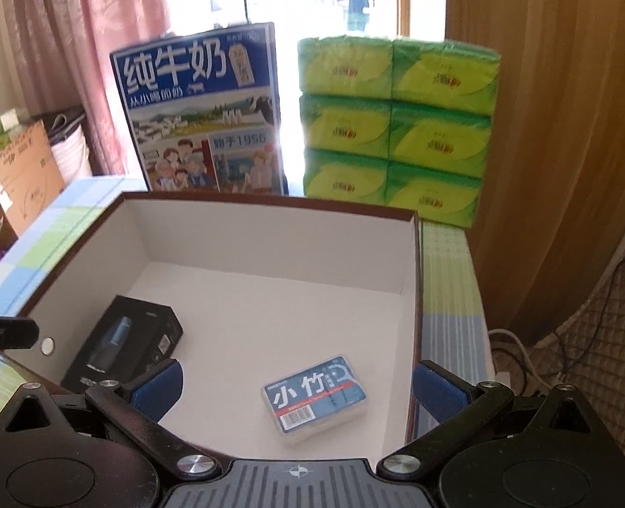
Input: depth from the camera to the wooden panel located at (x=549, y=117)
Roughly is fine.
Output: 46 centimetres
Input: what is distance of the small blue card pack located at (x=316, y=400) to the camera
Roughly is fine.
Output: 27 centimetres
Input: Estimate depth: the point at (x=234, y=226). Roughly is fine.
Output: 38 centimetres
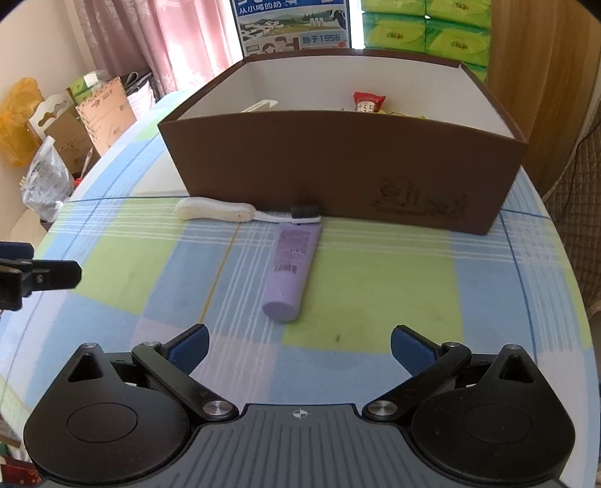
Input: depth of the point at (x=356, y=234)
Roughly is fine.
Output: 27 centimetres
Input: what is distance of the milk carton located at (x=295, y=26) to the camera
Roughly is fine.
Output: 40 centimetres
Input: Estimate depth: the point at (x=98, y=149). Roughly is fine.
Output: 92 centimetres
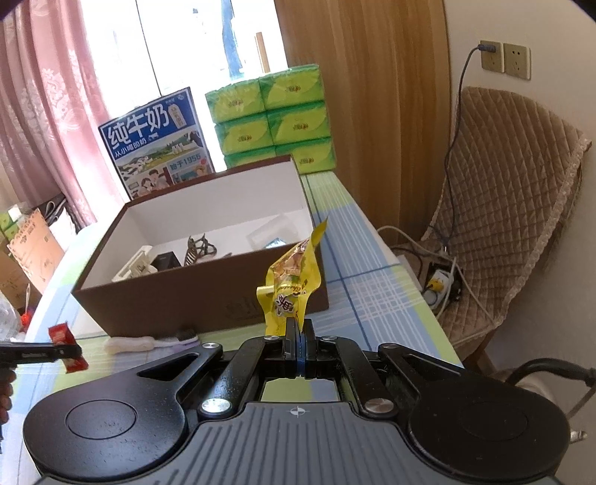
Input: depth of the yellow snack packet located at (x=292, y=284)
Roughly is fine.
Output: 13 centimetres
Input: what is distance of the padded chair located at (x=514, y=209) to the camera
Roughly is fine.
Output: 51 centimetres
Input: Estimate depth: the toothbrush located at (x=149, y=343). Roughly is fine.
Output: 34 centimetres
